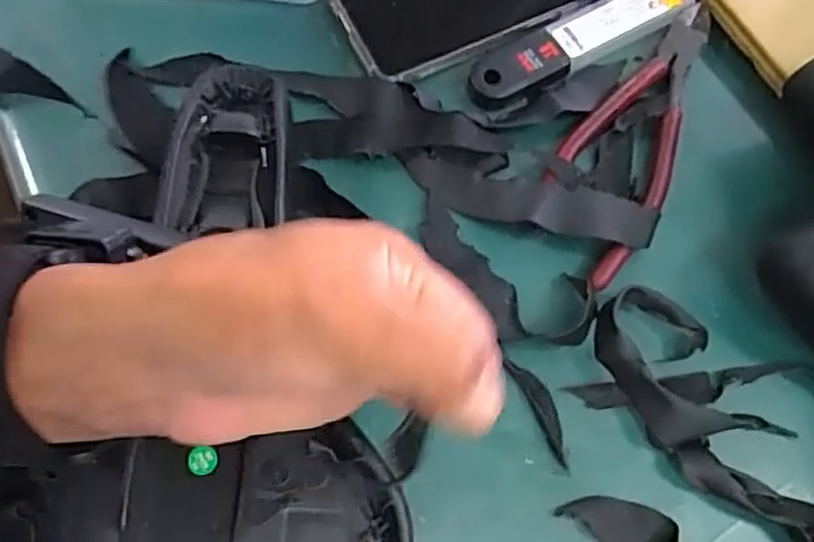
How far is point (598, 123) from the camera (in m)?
0.339
